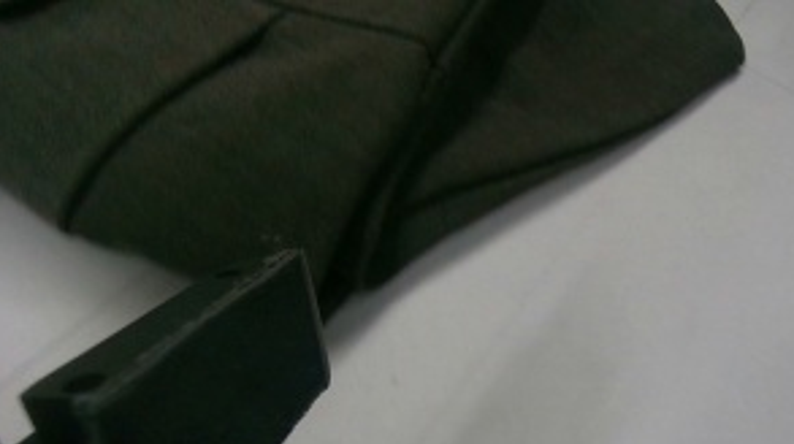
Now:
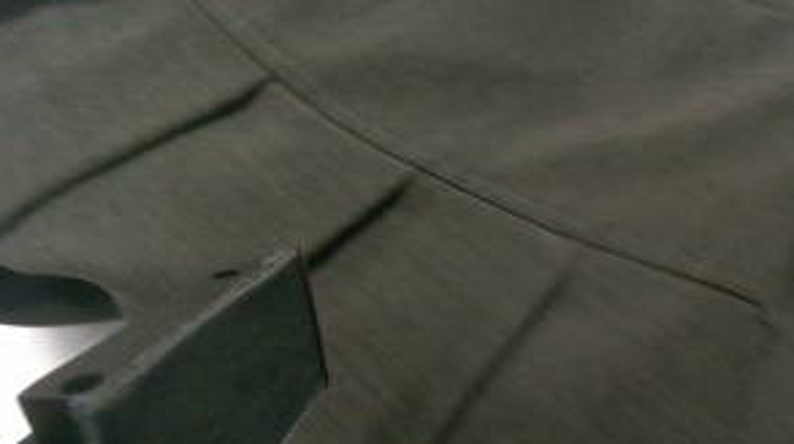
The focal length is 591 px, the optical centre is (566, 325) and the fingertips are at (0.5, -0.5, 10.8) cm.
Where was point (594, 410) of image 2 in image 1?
[274, 112]
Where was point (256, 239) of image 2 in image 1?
out of view
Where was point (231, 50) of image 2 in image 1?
out of view
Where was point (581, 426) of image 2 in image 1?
[259, 122]
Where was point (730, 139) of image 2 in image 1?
out of view
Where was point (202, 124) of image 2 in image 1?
out of view
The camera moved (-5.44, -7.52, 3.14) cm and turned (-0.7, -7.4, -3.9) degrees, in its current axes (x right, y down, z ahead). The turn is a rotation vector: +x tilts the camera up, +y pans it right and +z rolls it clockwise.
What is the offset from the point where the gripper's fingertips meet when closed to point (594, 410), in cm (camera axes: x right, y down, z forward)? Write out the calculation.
In image 1: (274, 112)
Lens distortion: small
With the camera's turn undone = (274, 112) rotated by (0.7, 7.4, 3.9) degrees = (377, 99)
Disparity in y = 99 - 410 = -311 px
Pixels from centre = 99 - 325 = -226 px
Depth = (focal length × move down - pixels from centre × move ahead) / disparity = (591 × (-7.52) - (-226) × 3.14) / (-311) = (-4444.32 - (-709.64)) / (-311) = -3734.68 / (-311) = 12.0 cm
Right of the camera = (x - centre x) × depth / focal length = (594 - 566) × 12.0 / 591 = 0.6 cm
Down from the camera = (y - centre y) × depth / focal length = (410 - 325) × 12.0 / 591 = 1.7 cm
Offset = (right, down, depth) - fingertips = (0.6, 1.7, 12.0) - (0.5, -0.5, 10.8) = (0.1, 2.2, 1.2) cm
Between the fingers? no
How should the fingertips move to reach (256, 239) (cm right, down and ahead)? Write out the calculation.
In image 1: out of view, so can't triangulate
Depth ≈ 12.7 cm
Right of the camera = (x - centre x) × depth / focal length = (256 - 566) × 12.7 / 591 = -6.7 cm
Down from the camera = (y - centre y) × depth / focal length = (239 - 325) × 12.7 / 591 = -1.8 cm
Offset = (right, down, depth) - fingertips = (-6.7, -1.8, 12.7) - (0.5, -0.5, 10.8) = (-7.2, -1.3, 1.9) cm
Between the fingers? no
